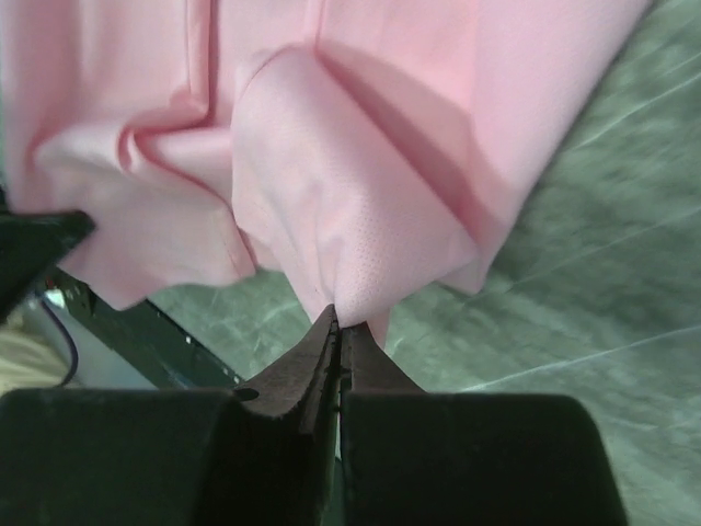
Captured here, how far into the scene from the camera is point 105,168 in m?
0.20

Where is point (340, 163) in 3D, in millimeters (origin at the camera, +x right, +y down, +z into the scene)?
(-6, -29, 131)

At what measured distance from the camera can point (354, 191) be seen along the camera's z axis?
12.5cm

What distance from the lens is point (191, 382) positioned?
37.7 cm

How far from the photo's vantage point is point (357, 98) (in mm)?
158

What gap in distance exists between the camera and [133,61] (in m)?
0.20

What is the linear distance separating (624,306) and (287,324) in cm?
17.9

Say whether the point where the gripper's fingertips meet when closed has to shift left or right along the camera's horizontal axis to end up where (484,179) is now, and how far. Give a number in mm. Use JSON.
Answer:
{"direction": "right", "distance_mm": 46}

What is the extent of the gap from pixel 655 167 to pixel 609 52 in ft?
0.12

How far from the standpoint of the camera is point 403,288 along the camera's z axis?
12.8cm

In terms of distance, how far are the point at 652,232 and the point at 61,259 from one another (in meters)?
0.27

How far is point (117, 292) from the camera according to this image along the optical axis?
26.2cm

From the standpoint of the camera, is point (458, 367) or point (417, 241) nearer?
point (417, 241)

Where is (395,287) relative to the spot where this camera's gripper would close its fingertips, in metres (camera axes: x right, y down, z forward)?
(0.016, -0.011, -0.023)

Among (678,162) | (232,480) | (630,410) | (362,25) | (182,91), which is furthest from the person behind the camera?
(182,91)

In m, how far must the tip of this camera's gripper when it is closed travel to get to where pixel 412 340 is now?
0.07

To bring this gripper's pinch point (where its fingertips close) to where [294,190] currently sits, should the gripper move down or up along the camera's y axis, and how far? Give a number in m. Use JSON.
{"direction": "up", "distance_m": 0.042}

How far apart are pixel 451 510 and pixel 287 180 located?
0.13 m

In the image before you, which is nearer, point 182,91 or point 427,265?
point 427,265

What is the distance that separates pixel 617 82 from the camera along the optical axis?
0.12 metres

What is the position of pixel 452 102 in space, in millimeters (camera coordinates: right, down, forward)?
(31, -52, 140)

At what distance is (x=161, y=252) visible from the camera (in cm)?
24.0

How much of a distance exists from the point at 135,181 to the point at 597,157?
0.20m

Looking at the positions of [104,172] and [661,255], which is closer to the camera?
[661,255]

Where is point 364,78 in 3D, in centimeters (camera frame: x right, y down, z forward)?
(0.2, -6.5, 15.3)

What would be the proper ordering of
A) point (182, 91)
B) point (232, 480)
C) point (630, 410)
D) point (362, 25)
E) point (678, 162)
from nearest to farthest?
point (232, 480) → point (678, 162) → point (362, 25) → point (630, 410) → point (182, 91)

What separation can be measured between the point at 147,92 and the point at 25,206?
0.287 ft
